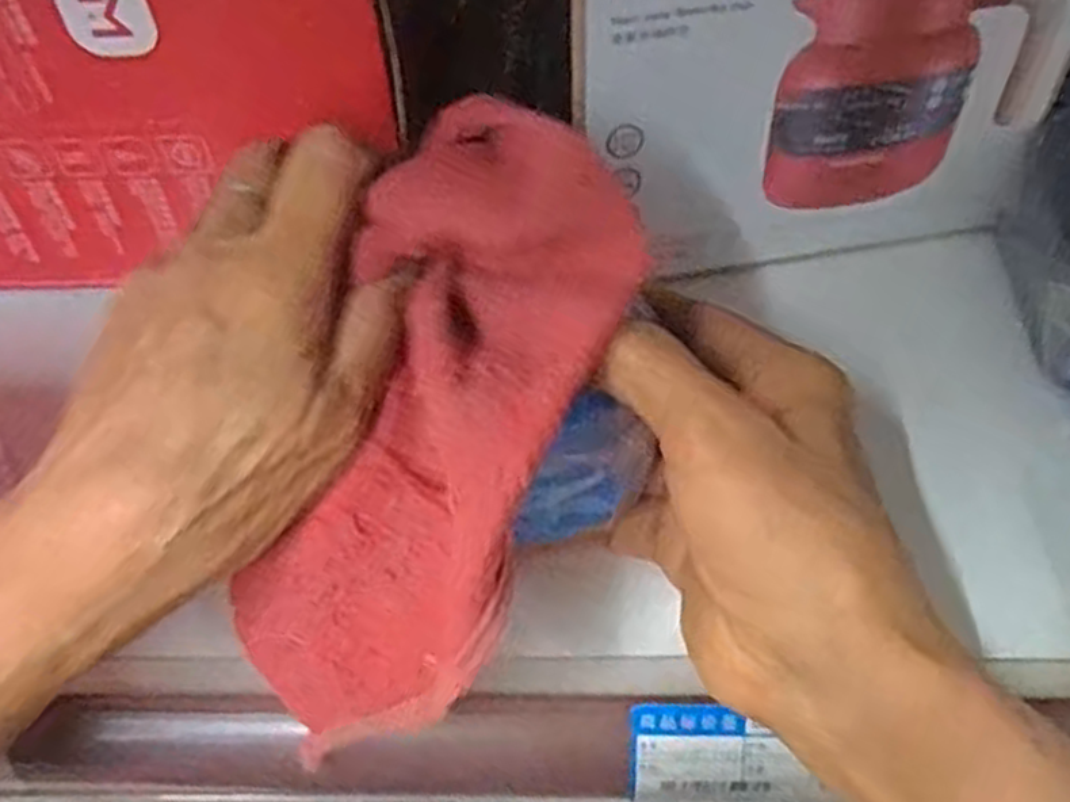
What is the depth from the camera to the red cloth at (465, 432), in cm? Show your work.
Edges: (563, 123), (304, 758)
True size across the view: about 17.6 cm
Size in pixels = sqrt((563 - 304)^2 + (758 - 123)^2) = 686 px
Focal length: about 990 px
Depth = focal length * true size / size in pixels = 990 * 17.6 / 686 = 25.4 cm
